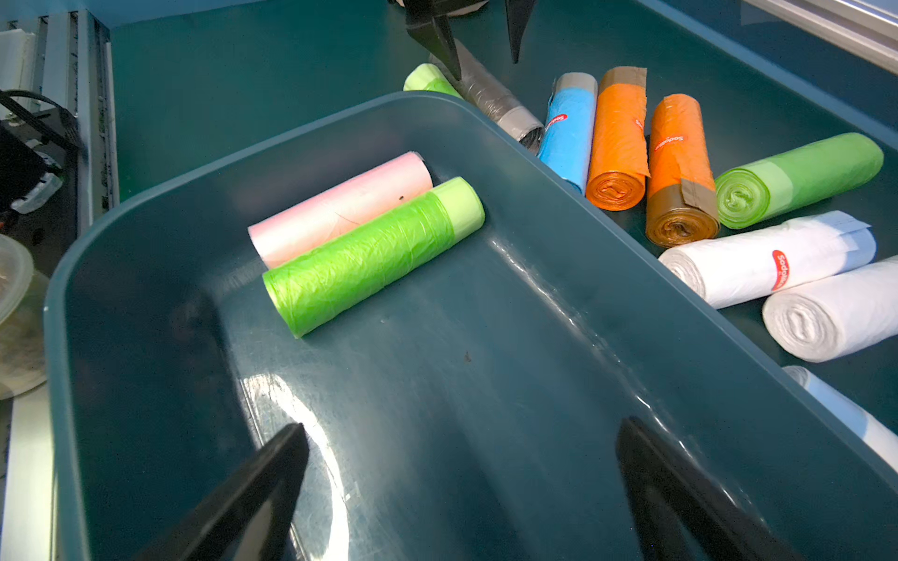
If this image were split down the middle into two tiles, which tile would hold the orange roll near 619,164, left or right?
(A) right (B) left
A

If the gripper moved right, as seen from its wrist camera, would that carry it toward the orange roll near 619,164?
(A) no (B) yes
B

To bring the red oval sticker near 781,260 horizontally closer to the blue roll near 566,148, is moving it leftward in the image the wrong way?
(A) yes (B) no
B

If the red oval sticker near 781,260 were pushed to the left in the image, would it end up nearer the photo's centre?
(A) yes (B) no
A

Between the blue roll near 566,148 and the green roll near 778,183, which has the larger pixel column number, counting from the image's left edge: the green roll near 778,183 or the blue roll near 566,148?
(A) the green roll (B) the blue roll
A

